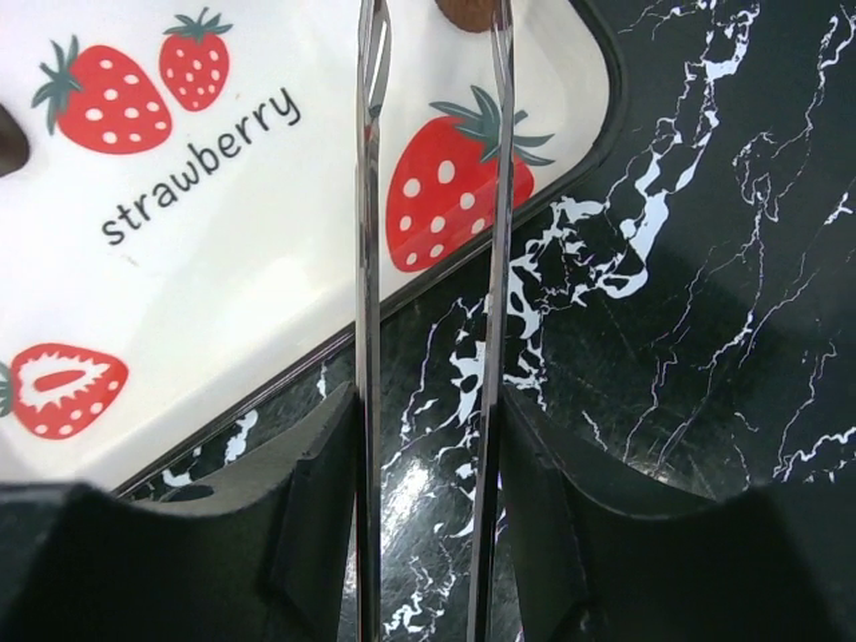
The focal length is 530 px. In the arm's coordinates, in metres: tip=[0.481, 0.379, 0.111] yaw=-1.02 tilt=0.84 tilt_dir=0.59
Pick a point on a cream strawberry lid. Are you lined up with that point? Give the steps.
Cream strawberry lid: at (240, 199)
Where the gripper would land if lowered vertically: (439, 363)
Gap right in the image ≈ -0.090 m
Gap up in the image ≈ 0.074 m
Image right, in the arm's axes = (cos(yaw), sin(yaw)) = (cos(-1.02), sin(-1.02)) = (0.523, -0.852)
Image up, in the arm's axes = (-sin(yaw), cos(yaw)) = (0.852, 0.523)
Move = gap right * image right + gap up * image up = -0.090 * (0.523, -0.852) + 0.074 * (0.852, 0.523) = (0.016, 0.115) m
Target = tip + move = (0.481, 0.379) + (0.016, 0.115) = (0.497, 0.494) m
Distance to move = sqrt(0.016^2 + 0.115^2) = 0.116 m
Lined up (within 0.02 m)? 0.116 >= 0.02, so no
